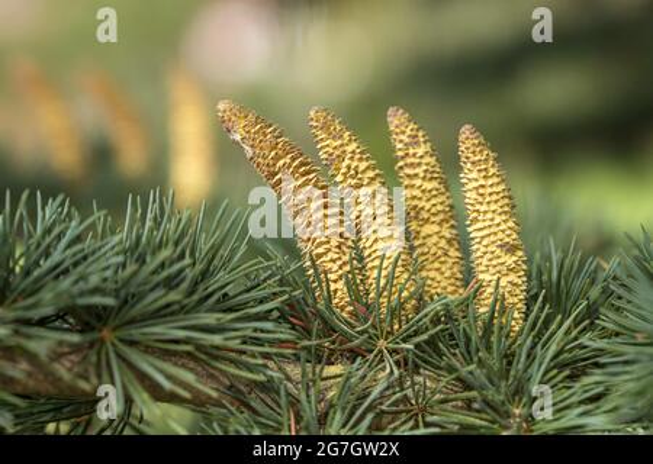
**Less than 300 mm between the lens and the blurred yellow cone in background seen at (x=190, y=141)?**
nope

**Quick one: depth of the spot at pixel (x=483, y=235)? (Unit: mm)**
291

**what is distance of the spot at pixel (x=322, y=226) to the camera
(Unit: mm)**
286

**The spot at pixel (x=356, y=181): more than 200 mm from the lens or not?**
yep

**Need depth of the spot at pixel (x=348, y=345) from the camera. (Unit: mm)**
278

